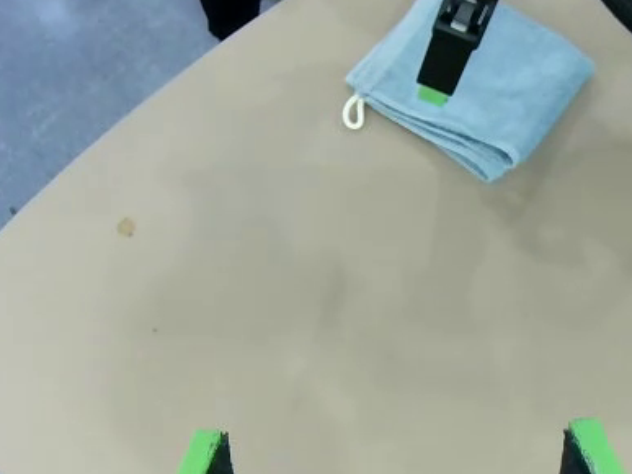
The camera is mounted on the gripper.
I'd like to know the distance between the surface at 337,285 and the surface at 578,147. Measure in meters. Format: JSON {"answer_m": 0.262}
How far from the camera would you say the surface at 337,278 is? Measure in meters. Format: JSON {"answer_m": 0.508}
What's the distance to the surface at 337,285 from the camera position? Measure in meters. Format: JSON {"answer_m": 0.507}
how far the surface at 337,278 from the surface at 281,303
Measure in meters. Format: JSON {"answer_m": 0.052}
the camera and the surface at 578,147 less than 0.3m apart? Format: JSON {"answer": false}
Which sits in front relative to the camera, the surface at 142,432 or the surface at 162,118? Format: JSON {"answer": "surface at 142,432"}
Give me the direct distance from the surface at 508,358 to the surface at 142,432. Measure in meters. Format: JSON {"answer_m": 0.324}
